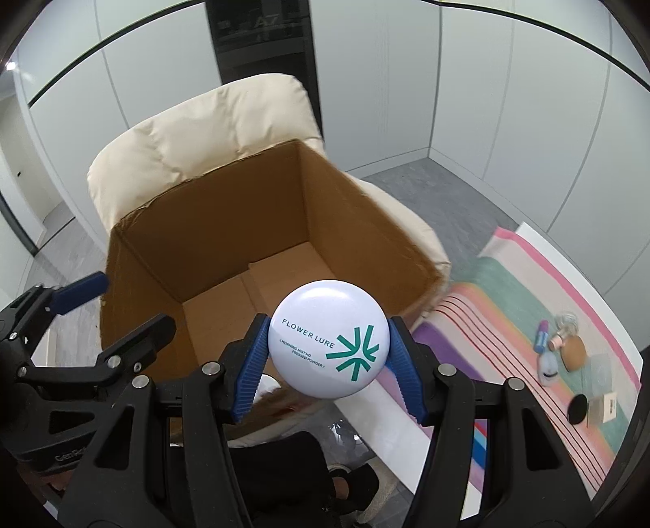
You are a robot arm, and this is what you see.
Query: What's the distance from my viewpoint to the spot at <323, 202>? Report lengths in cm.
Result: 34.2 cm, roughly.
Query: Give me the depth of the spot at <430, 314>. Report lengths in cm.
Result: Depth: 34.5 cm.
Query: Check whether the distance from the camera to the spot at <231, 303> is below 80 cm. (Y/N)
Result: Y
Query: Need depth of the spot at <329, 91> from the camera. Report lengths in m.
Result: 0.887 m.
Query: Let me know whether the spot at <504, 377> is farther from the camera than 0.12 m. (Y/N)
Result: Y
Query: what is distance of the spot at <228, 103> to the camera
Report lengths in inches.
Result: Estimated at 16.7 in.
